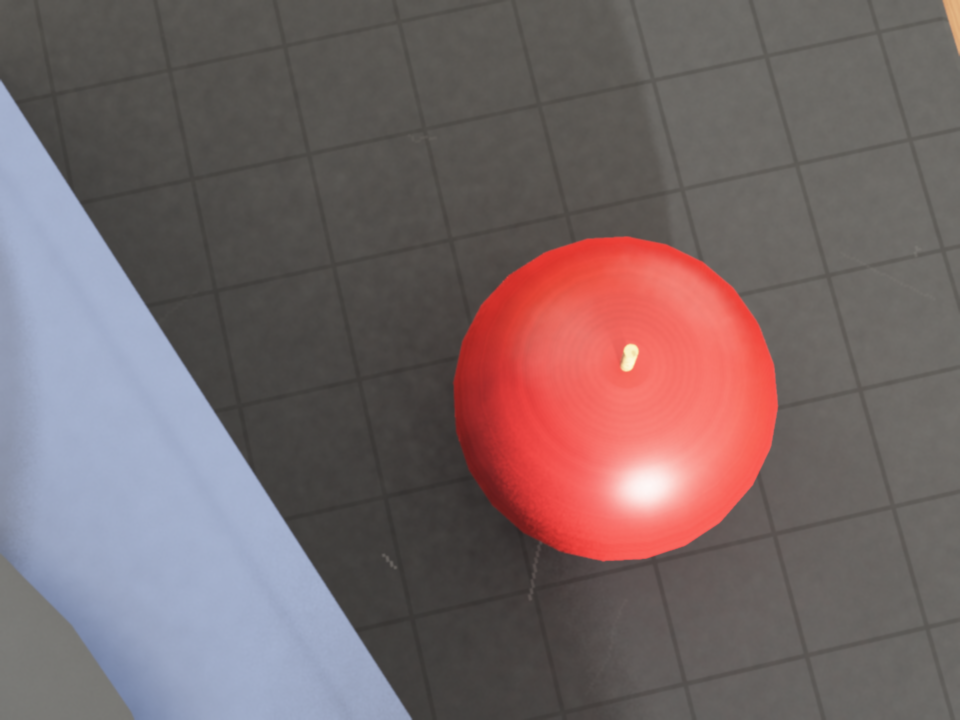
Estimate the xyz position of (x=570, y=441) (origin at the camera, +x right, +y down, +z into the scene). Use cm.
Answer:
(1.7, 1.5, 36.1)

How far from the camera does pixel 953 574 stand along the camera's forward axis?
1.350 feet

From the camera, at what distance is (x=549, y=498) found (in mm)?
367

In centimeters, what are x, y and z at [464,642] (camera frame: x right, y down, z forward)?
(-0.3, 5.8, 40.7)

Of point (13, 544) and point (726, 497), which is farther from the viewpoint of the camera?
point (726, 497)

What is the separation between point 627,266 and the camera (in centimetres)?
37.1

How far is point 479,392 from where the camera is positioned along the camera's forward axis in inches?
14.67

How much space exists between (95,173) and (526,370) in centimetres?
12.0

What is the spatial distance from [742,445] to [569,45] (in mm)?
113

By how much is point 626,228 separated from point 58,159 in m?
0.124

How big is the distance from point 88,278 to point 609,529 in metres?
0.136

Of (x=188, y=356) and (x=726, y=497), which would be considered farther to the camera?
(x=188, y=356)

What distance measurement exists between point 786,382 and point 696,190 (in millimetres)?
46

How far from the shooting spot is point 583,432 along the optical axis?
360mm

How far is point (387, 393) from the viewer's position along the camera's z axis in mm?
419

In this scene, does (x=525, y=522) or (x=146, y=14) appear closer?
(x=525, y=522)

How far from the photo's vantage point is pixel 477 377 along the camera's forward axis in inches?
14.71

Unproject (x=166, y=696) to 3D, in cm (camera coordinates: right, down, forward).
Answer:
(-4.0, 4.3, 25.4)

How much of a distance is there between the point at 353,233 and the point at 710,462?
10.4 cm

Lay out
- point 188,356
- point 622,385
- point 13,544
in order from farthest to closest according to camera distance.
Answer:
point 188,356
point 622,385
point 13,544

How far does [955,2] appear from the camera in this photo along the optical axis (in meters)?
1.380

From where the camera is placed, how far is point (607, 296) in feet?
1.200

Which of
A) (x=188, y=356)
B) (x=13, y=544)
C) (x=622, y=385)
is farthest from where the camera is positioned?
(x=188, y=356)
